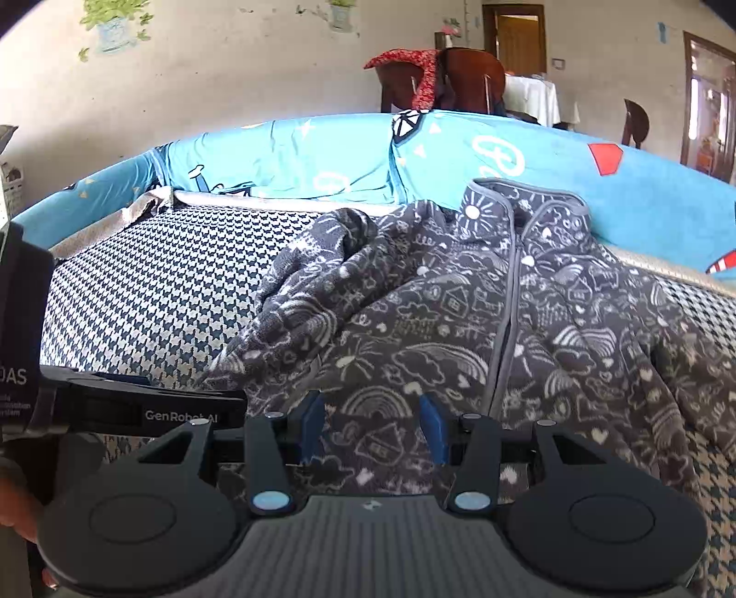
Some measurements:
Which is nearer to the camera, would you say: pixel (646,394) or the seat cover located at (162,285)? pixel (646,394)
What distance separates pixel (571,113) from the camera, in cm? 179.2
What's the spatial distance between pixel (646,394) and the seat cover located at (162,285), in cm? 57.8
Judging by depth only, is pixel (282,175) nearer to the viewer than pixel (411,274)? no
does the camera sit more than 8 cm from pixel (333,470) yes
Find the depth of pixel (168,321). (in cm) 36.0
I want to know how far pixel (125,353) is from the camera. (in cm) 31.3
